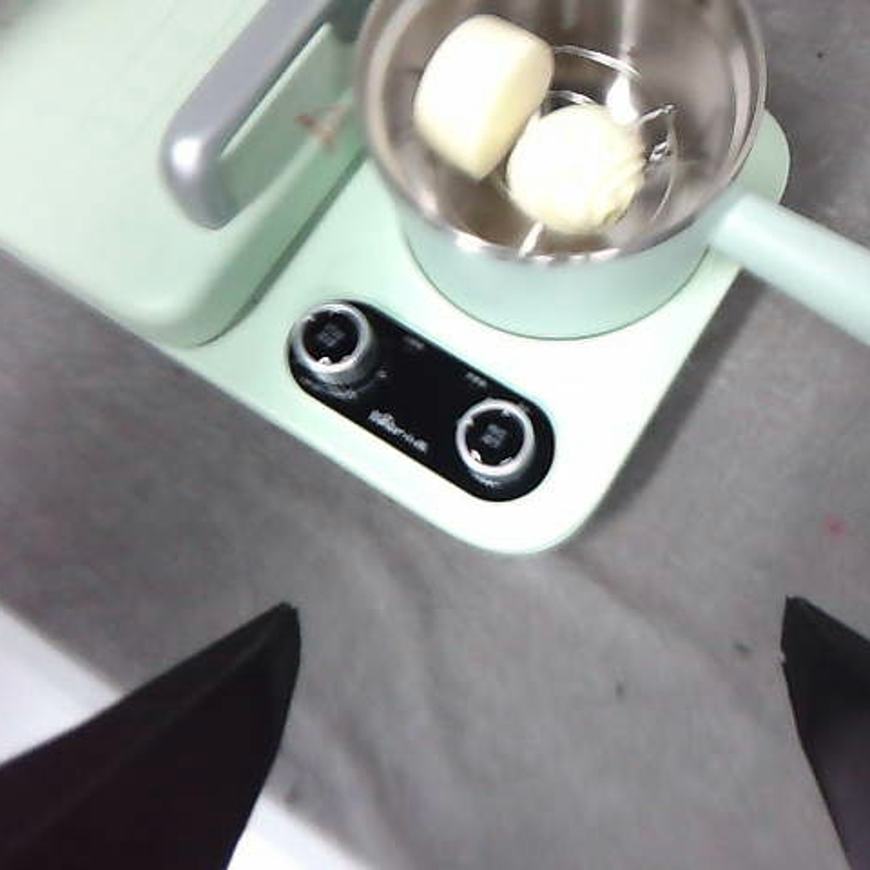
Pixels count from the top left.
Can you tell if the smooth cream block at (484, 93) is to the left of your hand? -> Yes.
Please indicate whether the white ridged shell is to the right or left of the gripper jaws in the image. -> right
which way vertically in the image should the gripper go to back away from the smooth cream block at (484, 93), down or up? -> down
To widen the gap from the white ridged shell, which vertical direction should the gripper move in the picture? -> down
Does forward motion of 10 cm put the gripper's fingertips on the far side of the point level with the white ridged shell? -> No.
